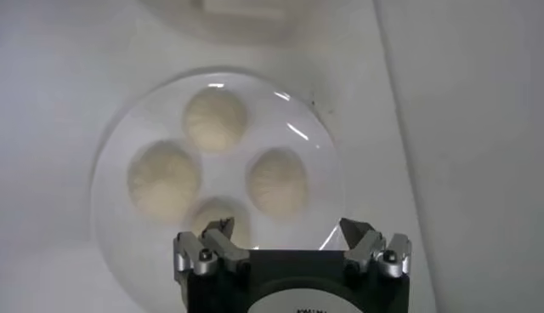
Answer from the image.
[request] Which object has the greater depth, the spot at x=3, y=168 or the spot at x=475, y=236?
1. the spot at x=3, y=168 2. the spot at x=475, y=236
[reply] 2.
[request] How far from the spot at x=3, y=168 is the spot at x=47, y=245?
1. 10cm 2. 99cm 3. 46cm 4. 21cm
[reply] 1.
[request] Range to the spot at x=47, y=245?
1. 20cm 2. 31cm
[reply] 2.
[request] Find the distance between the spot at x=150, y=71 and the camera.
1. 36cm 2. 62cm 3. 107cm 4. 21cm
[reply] 1.
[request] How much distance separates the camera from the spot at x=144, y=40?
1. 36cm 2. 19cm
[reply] 1.
